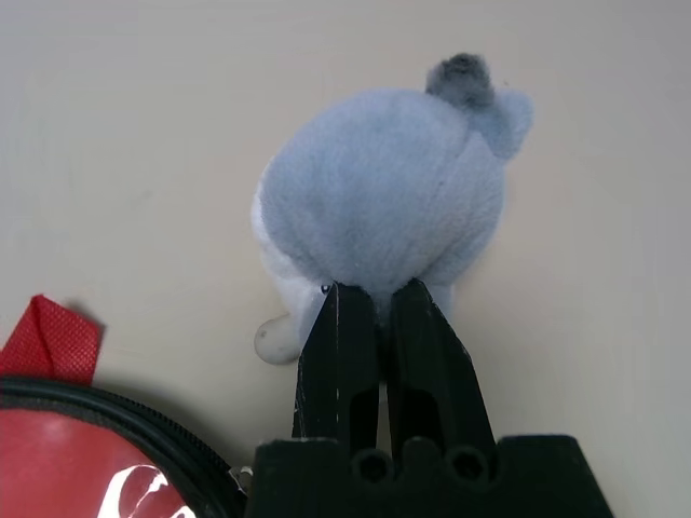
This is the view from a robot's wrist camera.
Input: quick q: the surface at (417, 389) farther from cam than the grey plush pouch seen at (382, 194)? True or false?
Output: false
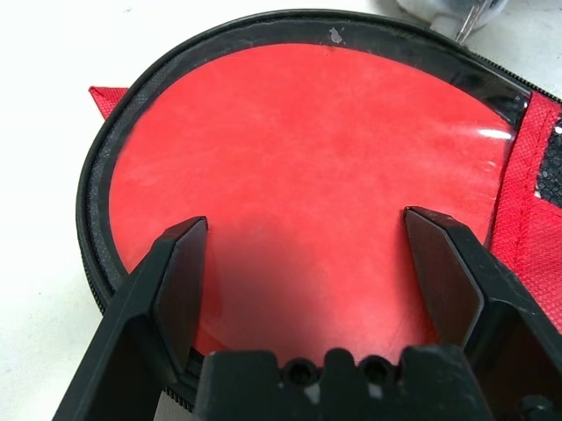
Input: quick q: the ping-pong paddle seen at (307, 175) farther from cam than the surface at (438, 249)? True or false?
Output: true
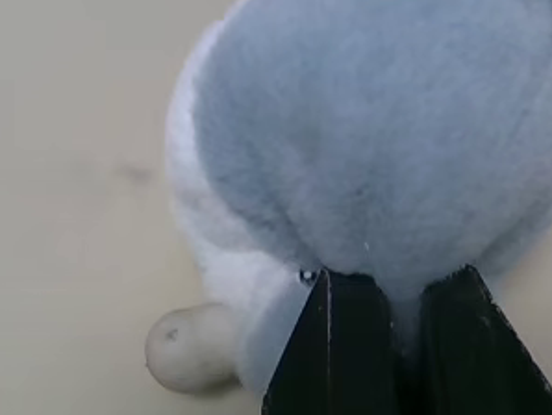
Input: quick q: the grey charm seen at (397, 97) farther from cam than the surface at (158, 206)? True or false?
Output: false
